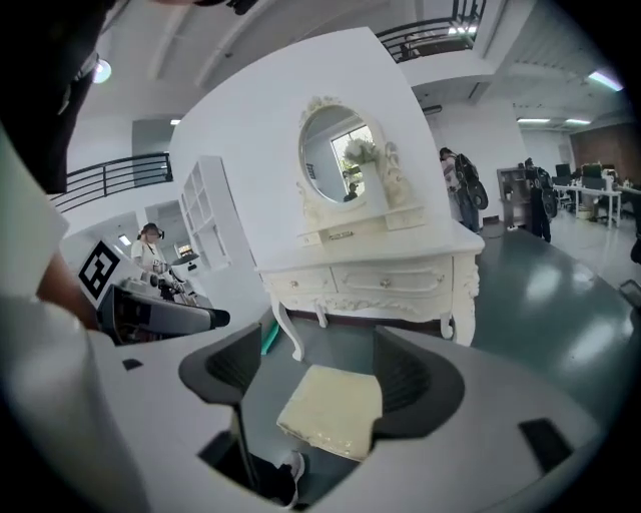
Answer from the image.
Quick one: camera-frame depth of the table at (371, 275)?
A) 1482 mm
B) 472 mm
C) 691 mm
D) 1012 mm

B) 472 mm

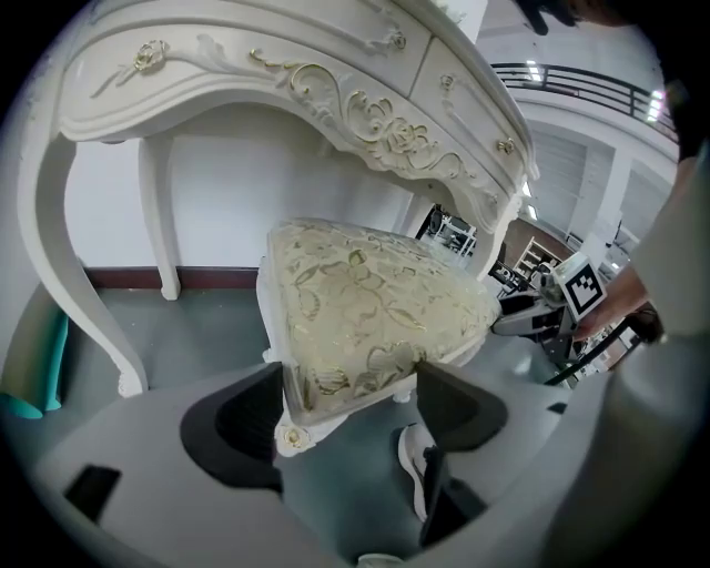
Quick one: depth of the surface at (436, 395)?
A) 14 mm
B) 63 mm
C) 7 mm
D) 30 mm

B) 63 mm

